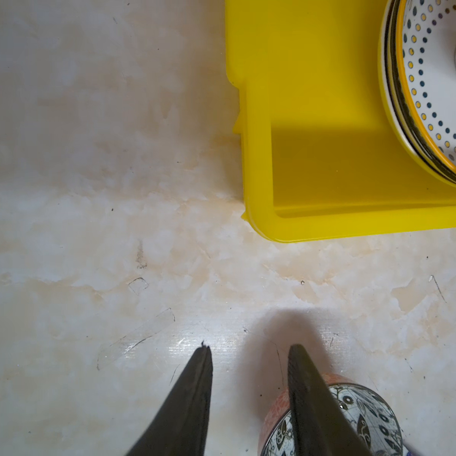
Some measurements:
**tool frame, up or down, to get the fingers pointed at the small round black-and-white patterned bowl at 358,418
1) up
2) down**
2

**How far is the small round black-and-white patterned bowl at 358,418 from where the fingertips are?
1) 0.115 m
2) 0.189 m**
2

